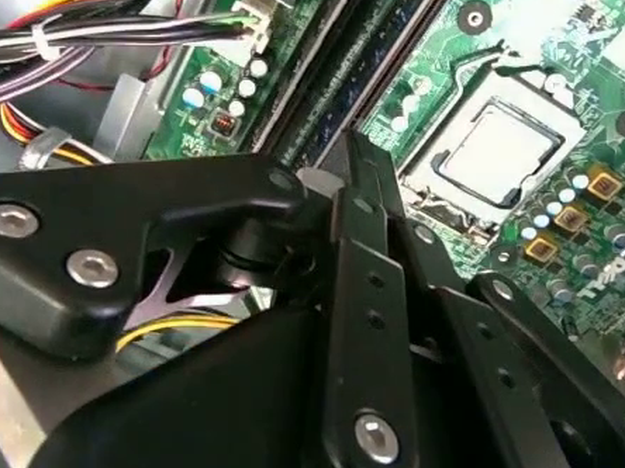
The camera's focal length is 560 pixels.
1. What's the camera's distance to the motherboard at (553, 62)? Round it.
20 cm
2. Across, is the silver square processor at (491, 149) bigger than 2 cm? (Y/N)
Y
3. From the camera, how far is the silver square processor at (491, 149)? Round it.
21 cm
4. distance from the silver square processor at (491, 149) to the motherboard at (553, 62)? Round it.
4 cm
